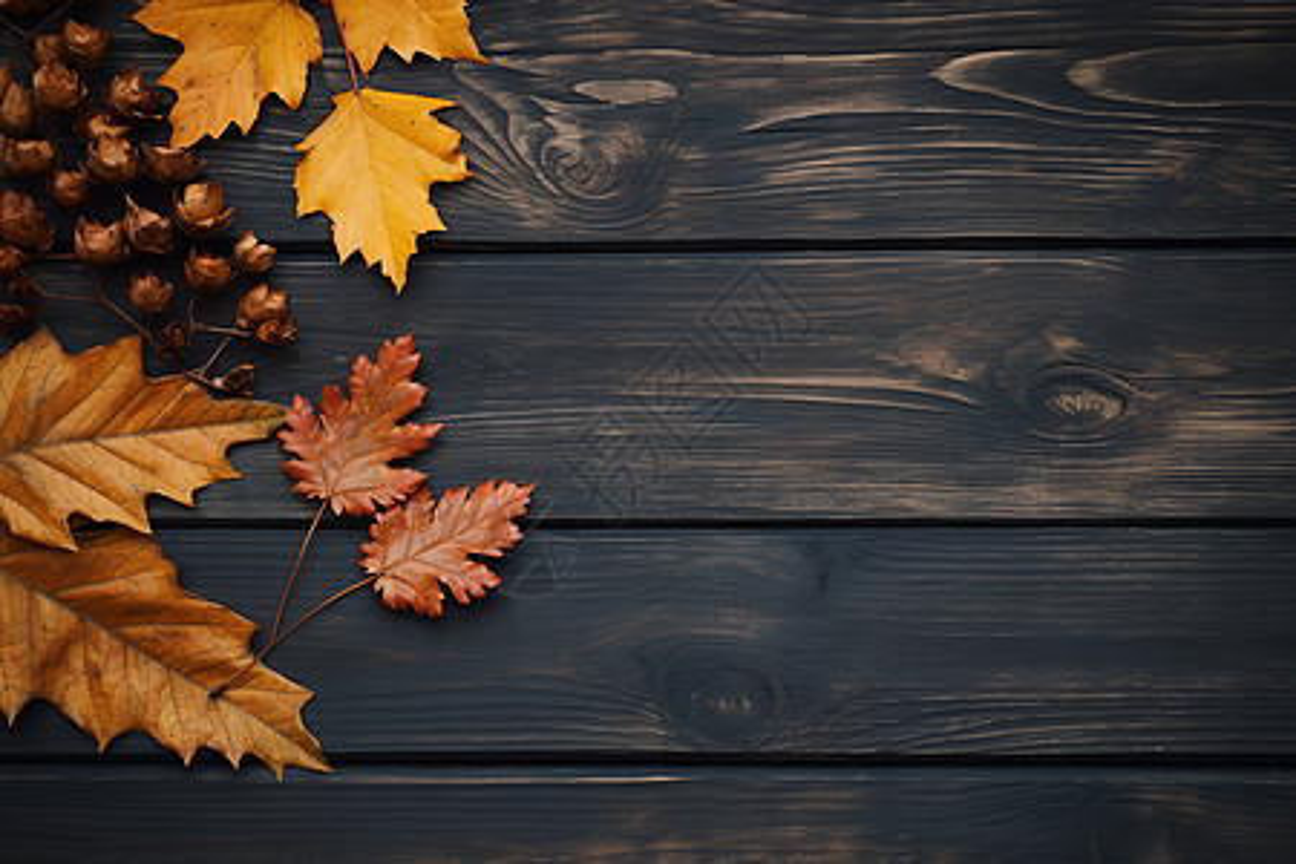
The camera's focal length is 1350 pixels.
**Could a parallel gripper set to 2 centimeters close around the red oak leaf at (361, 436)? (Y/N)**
N

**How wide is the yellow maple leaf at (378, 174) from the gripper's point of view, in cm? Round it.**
6 centimeters

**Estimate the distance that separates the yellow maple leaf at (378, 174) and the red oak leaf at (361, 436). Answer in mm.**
95 millimeters

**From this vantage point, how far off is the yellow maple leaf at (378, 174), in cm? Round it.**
49 centimeters

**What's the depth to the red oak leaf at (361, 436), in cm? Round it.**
49 centimeters

